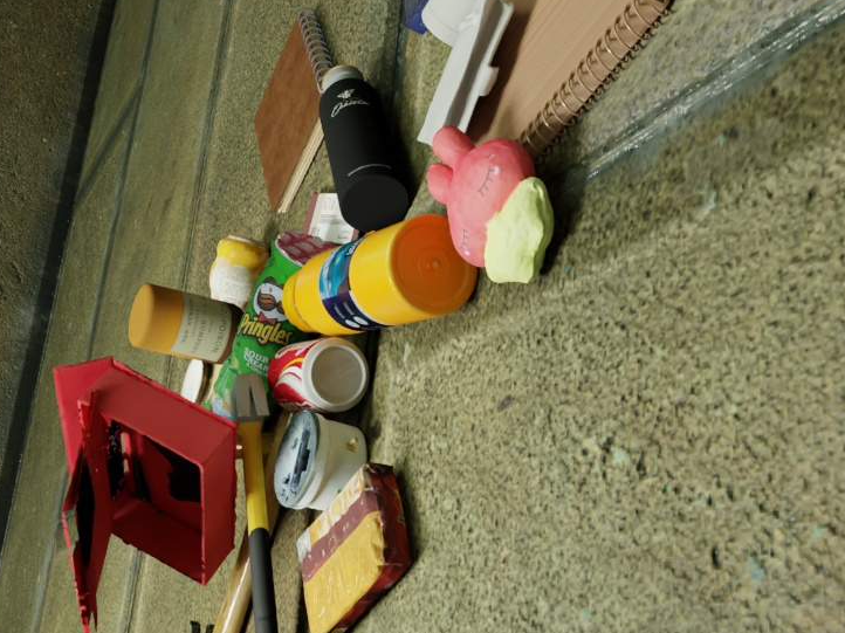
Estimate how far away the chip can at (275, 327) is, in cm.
107.4
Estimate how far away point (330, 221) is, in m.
1.069
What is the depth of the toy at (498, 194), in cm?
73.1
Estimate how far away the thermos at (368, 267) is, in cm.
88.2
